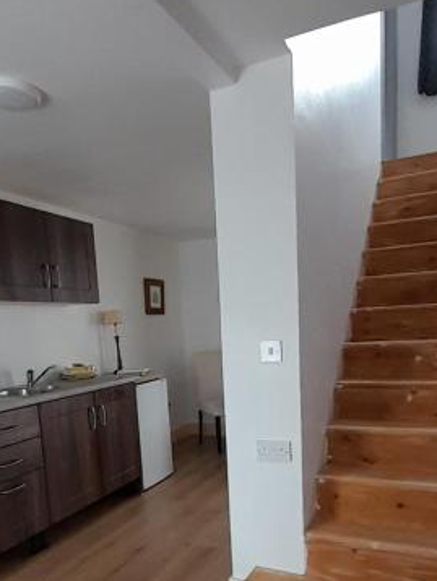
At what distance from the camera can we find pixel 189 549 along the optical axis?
256 cm

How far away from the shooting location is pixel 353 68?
116 inches

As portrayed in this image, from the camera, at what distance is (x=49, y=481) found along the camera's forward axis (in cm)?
278

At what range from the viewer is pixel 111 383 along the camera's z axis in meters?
3.47

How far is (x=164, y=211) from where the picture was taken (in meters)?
4.42

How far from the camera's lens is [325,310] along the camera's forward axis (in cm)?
237

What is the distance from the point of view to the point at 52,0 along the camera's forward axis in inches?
66.7

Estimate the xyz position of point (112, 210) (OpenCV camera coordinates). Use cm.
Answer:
(-89, -59, 429)

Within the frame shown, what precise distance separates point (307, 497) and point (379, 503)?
0.32 metres

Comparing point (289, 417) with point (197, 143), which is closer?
point (289, 417)

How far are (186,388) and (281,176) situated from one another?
155 inches

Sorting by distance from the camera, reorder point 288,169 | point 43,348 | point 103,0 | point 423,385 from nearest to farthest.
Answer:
point 103,0 < point 288,169 < point 423,385 < point 43,348

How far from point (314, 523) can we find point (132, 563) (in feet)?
3.74

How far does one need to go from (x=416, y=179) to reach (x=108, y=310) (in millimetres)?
2717

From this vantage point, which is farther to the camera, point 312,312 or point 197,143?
point 197,143

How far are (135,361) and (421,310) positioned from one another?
2.93 metres

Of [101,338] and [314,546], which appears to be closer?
[314,546]

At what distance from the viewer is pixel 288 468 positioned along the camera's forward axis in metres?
1.90

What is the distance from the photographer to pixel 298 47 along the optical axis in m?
2.12

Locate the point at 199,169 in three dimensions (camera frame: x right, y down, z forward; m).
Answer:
(-0.13, -0.72, 3.37)

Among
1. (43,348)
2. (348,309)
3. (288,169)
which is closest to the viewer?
(288,169)

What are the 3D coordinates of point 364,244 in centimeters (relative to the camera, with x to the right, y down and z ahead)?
(97, -25, 335)

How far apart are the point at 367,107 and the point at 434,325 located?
151 centimetres
